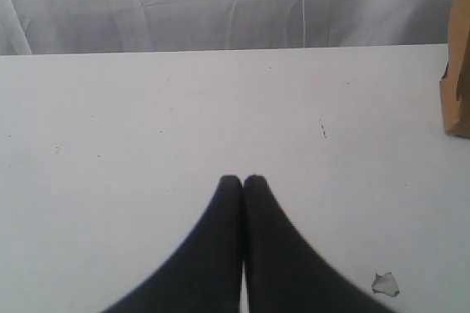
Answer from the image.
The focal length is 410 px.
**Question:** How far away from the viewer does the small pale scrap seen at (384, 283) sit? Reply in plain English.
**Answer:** The estimated depth of the small pale scrap seen at (384, 283) from the camera is 333 millimetres.

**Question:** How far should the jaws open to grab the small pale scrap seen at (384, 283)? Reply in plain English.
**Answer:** Side to side, the width of the small pale scrap seen at (384, 283) is about 20 millimetres.

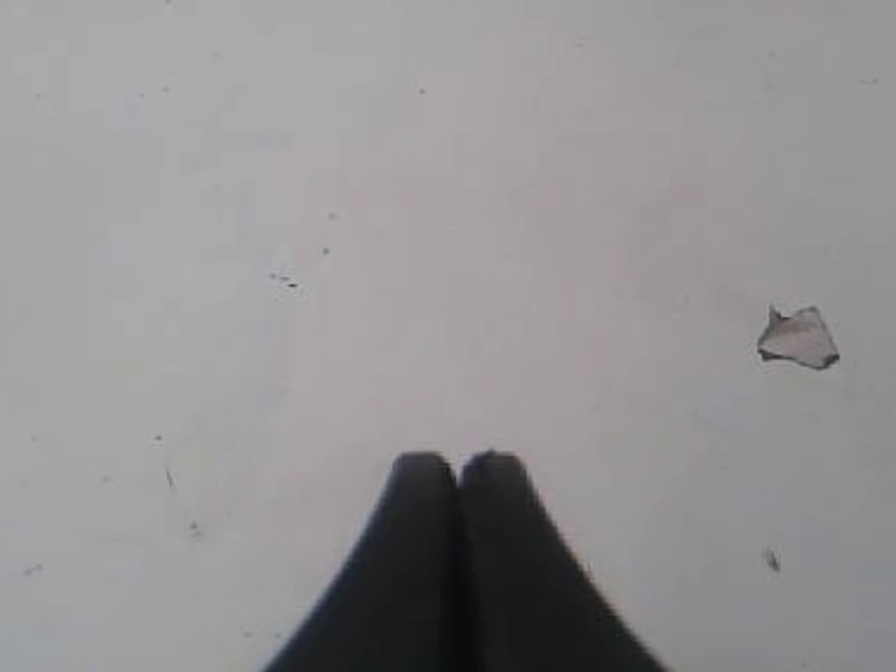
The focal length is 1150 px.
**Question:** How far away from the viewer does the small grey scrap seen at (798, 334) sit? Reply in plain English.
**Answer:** The estimated depth of the small grey scrap seen at (798, 334) from the camera is 314 millimetres.

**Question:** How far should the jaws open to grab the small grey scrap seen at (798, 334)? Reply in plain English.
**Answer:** Side to side, the width of the small grey scrap seen at (798, 334) is about 18 millimetres.

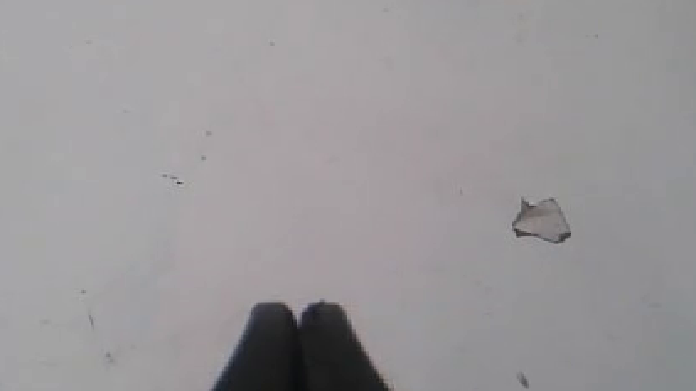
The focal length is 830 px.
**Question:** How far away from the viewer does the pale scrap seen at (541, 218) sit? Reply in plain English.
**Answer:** The estimated depth of the pale scrap seen at (541, 218) from the camera is 314 millimetres.

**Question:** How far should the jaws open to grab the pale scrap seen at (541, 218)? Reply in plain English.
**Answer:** Side to side, the width of the pale scrap seen at (541, 218) is about 19 millimetres.

